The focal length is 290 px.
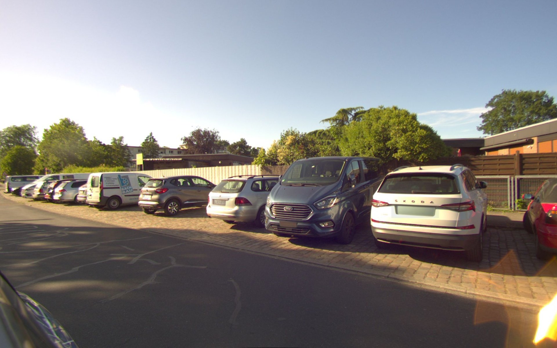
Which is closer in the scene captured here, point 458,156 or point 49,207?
point 458,156

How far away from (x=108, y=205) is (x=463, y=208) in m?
14.2

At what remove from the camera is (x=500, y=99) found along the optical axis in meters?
60.6

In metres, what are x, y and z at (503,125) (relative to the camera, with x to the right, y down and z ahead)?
(46.52, -9.31, 58.69)

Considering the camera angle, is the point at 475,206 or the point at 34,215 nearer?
the point at 475,206

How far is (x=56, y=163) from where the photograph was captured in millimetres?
48296

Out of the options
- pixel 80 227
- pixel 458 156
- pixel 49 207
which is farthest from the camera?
pixel 49 207

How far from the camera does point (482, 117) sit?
206 ft

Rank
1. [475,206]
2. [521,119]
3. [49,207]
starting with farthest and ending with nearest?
1. [521,119]
2. [49,207]
3. [475,206]

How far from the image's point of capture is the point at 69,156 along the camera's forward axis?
50385 millimetres

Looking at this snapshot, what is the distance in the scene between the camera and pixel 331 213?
5957mm

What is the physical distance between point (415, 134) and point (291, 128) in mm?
7168

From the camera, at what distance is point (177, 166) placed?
25.9 meters

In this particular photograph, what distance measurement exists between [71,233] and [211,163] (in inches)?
871

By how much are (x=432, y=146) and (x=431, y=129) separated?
783mm

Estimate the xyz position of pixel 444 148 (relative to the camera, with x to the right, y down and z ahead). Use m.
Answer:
(6.39, -0.90, 10.86)

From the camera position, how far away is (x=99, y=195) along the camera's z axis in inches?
534

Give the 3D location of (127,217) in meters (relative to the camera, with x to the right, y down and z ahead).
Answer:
(-5.90, 1.75, 11.67)

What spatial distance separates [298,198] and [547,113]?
71.2 meters

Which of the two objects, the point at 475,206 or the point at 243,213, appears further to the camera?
the point at 243,213

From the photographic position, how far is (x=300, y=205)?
20.5 feet

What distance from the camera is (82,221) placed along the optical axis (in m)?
10.6

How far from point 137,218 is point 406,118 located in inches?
426
